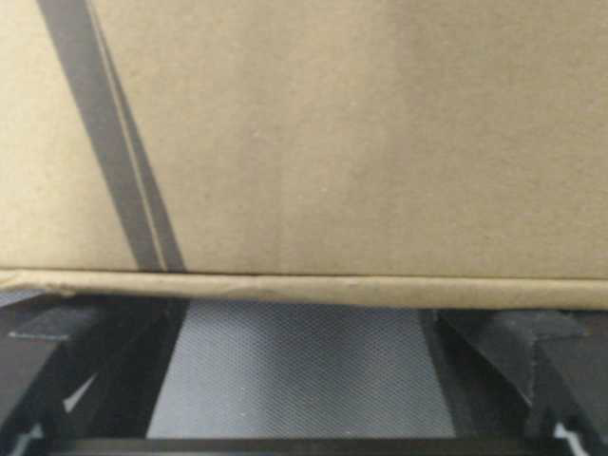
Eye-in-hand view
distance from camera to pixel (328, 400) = 184 millimeters.
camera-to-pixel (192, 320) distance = 181 millimeters.
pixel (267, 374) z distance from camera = 183 millimeters.
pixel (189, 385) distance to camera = 184 millimeters.
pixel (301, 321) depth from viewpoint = 180 millimeters.
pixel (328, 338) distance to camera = 181 millimeters.
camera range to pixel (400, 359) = 182 millimeters.
